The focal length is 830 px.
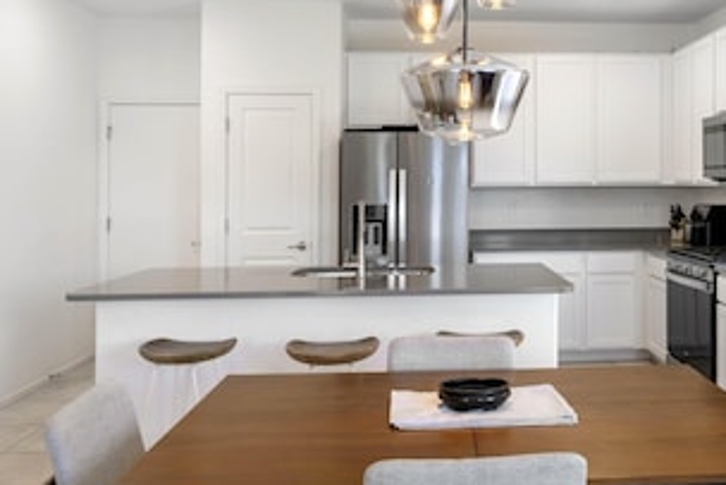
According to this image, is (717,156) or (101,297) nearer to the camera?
(101,297)

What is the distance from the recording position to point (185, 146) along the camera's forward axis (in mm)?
6621

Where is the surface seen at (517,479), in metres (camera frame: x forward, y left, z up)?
(1.38, -0.27, -0.41)

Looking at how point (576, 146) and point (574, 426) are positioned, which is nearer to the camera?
point (574, 426)

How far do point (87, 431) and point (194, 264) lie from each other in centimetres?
482

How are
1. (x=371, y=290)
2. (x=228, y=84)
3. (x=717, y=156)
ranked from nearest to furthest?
1. (x=371, y=290)
2. (x=717, y=156)
3. (x=228, y=84)

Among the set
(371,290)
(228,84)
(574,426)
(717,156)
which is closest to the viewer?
(574,426)

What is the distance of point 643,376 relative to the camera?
2.33m

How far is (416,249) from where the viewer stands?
5580 millimetres

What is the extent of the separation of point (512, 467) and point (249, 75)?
16.1 feet

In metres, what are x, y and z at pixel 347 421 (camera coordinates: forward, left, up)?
(1.98, 0.03, -0.43)

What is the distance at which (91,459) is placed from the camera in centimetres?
184

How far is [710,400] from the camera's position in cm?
204

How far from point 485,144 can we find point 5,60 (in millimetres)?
3082

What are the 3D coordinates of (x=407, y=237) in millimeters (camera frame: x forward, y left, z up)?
(5574, -308, 27)

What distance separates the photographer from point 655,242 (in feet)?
20.5

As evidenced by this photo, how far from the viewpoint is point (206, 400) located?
2258 millimetres

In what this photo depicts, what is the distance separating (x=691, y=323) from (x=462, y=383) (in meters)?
3.14

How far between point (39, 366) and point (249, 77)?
237 centimetres

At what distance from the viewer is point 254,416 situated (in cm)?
206

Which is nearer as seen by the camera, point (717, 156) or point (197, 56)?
point (717, 156)

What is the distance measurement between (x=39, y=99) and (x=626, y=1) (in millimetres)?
3934

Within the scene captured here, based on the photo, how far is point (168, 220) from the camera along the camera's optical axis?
6625 mm
